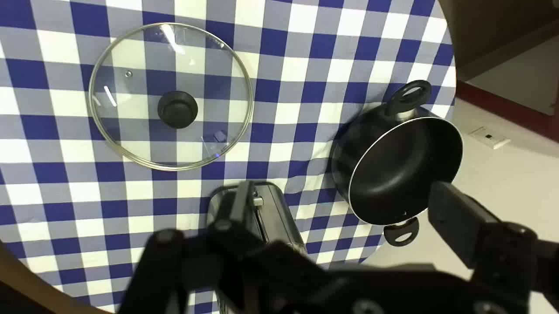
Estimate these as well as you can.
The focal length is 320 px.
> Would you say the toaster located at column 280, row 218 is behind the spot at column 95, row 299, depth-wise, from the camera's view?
no
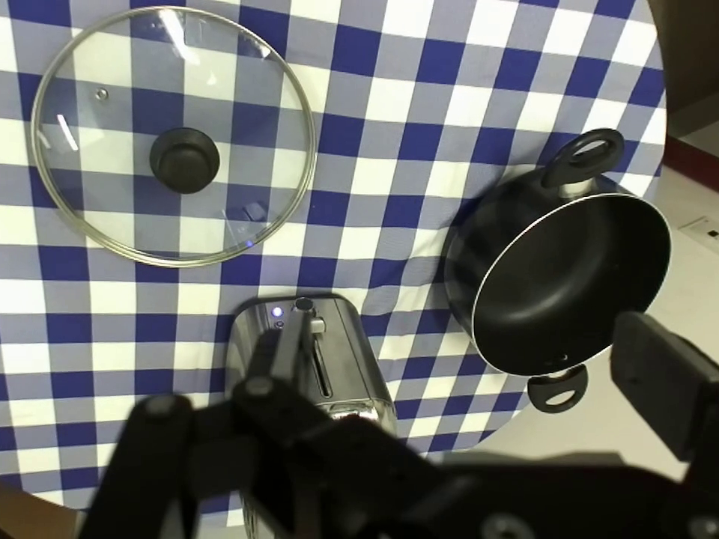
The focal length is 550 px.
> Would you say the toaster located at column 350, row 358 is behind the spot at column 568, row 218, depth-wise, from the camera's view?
no
